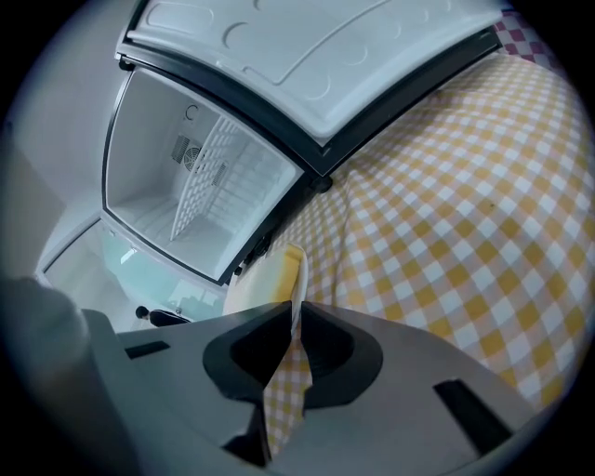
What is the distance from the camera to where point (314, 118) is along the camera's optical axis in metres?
0.123

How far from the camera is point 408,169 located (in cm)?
10.6

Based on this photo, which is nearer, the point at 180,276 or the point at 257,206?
the point at 257,206

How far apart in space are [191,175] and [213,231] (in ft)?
0.860

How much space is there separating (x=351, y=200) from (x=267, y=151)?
33.7 cm

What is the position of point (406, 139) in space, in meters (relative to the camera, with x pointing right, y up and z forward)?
(0.128, 0.112, 0.121)

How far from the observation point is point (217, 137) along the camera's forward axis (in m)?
0.219

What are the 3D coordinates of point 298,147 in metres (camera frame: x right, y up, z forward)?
(0.002, 0.109, 0.158)

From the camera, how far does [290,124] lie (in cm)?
13.9

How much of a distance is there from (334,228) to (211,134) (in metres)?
0.267

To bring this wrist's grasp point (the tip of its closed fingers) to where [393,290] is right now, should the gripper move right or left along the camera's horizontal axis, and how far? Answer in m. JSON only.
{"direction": "right", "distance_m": 0.066}

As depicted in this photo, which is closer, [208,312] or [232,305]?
[232,305]

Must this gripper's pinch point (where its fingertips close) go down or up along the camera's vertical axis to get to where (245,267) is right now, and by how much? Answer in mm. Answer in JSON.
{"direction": "down", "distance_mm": 42}

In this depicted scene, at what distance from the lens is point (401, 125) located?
0.136 metres

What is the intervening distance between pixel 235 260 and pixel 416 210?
34.9 centimetres

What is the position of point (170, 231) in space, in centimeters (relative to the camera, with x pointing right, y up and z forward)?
(-37.5, 1.0, 33.4)

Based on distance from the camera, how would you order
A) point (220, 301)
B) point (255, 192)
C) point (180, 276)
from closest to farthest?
point (255, 192), point (180, 276), point (220, 301)

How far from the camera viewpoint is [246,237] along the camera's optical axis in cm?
29.4

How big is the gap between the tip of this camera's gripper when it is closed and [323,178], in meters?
0.170

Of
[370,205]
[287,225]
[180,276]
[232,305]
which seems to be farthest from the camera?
[180,276]

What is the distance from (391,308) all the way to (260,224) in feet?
0.829

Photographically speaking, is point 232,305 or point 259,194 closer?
point 232,305

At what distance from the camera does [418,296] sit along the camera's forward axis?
2.37 inches

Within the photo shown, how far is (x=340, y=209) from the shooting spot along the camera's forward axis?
16.9cm

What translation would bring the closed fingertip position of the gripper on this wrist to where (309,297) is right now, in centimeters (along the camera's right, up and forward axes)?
(1.9, -1.0, 2.9)

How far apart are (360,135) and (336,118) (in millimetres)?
59

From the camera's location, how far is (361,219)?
12.6cm
